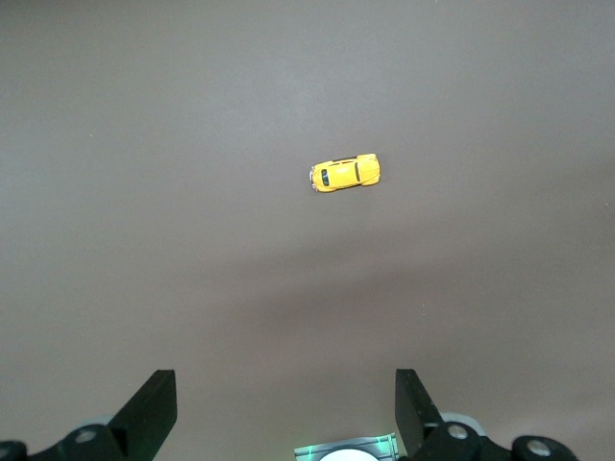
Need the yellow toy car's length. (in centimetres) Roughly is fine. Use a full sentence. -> At its longest, the yellow toy car measures roughly 11 centimetres.
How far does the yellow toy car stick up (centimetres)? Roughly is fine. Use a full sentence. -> The yellow toy car rises 3 centimetres from the work surface.
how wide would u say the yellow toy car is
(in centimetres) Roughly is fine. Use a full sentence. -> The yellow toy car measures 5 centimetres across.
